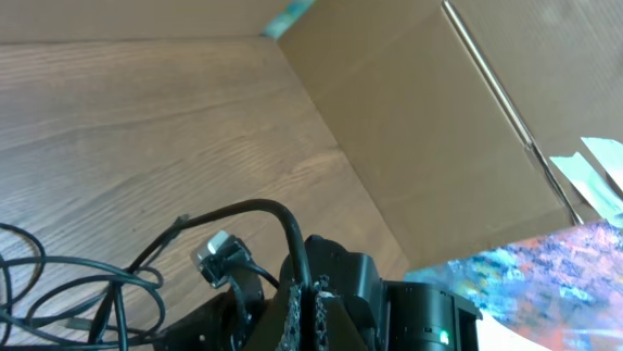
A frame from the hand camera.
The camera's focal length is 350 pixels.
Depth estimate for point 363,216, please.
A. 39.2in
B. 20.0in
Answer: A.
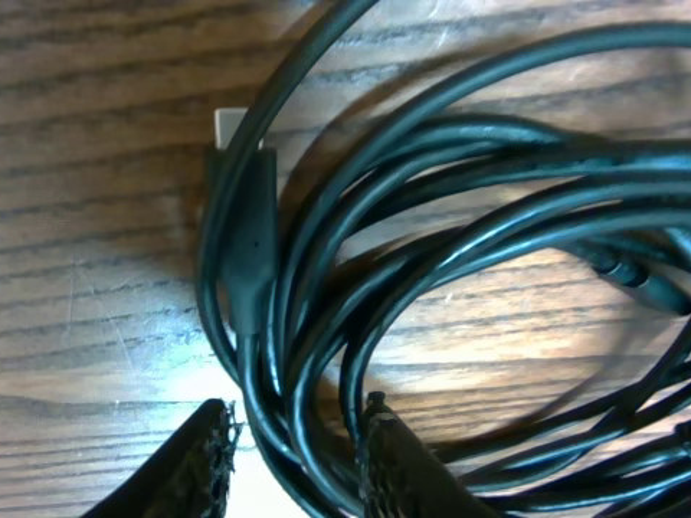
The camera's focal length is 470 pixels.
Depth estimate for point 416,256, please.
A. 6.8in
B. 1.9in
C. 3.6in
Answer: C.
